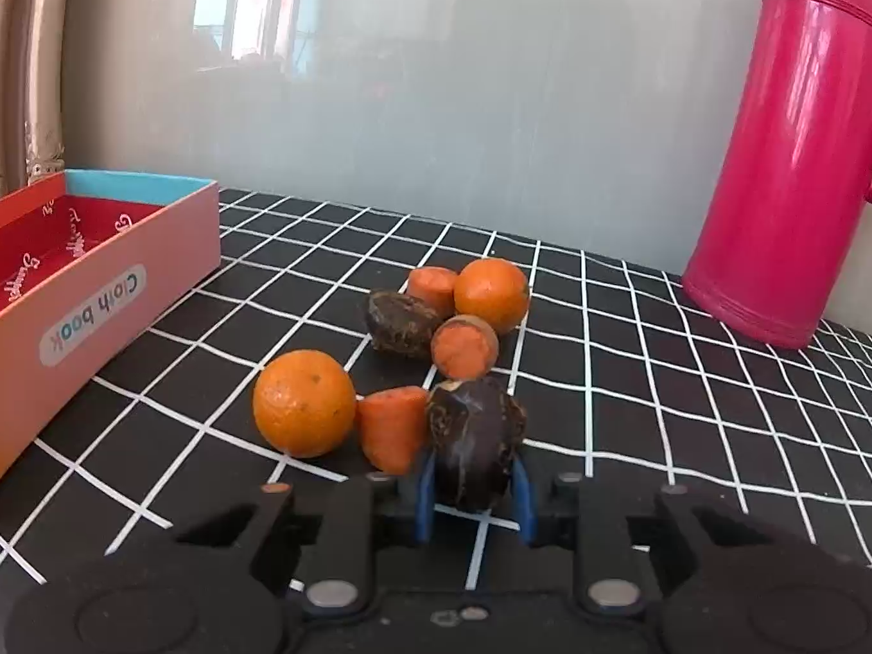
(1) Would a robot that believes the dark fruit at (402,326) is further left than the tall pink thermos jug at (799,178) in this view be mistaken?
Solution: No
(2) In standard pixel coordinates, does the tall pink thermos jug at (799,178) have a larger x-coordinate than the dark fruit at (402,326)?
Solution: Yes
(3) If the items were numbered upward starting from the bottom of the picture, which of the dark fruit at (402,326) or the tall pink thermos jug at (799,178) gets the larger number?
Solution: The tall pink thermos jug
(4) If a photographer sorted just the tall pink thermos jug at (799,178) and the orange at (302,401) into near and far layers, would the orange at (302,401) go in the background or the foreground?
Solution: The foreground
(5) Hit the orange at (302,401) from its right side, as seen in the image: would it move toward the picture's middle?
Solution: No
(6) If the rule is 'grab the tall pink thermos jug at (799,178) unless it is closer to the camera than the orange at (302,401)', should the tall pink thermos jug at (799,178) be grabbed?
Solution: Yes
